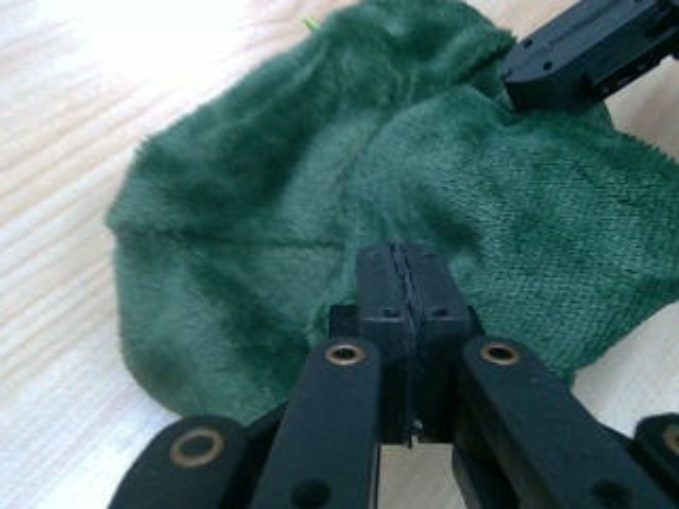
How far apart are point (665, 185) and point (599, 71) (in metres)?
0.041

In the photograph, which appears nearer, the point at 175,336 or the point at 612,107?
the point at 175,336

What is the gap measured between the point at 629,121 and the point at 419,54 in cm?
14.1

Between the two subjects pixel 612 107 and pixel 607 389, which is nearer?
pixel 607 389

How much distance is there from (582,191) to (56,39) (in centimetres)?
22.9

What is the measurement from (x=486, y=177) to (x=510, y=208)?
0.035ft

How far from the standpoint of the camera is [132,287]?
123mm

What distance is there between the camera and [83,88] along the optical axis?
201 millimetres

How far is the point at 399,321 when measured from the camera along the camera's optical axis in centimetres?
7.8

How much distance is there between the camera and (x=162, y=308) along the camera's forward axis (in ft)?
0.397

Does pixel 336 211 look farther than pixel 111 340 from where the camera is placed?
No

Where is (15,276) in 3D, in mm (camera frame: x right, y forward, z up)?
(-111, 160, -8)

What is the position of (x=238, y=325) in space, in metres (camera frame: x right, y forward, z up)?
(-0.022, 0.101, -0.016)

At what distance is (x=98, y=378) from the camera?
0.485 ft

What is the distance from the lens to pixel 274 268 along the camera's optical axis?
0.115 m

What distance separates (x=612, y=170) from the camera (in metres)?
0.113

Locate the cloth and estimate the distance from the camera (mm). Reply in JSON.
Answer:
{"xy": [323, 179], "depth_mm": 139}

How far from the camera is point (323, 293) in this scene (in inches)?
4.50
